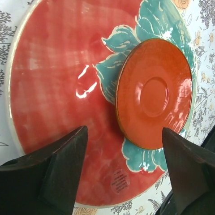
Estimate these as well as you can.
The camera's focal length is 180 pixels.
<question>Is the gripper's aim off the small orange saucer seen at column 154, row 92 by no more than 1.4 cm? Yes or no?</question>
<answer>no</answer>
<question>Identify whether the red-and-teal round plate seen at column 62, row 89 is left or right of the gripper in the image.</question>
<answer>left</answer>
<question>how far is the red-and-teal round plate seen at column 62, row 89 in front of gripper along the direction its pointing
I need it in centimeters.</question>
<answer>~1.7 cm</answer>
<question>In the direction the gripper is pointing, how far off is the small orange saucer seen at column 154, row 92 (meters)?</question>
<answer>~0.055 m</answer>
